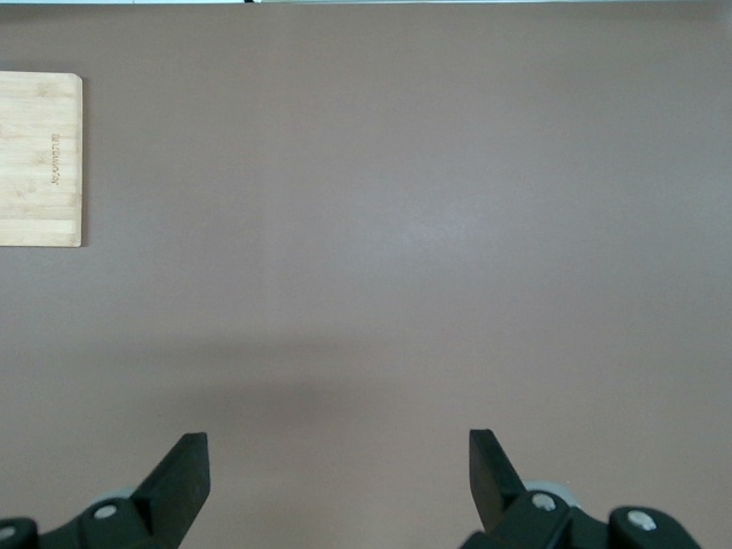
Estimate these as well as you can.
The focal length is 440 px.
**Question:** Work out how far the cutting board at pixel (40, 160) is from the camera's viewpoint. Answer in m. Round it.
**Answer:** around 0.61 metres

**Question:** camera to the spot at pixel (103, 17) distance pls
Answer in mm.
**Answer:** around 623 millimetres

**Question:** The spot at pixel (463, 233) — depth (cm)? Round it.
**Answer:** around 64 centimetres

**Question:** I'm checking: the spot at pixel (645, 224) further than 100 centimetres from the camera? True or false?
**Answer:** false

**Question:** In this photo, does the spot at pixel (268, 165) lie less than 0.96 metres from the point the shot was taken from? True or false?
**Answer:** true

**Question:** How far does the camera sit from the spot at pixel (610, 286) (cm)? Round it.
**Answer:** around 64 centimetres

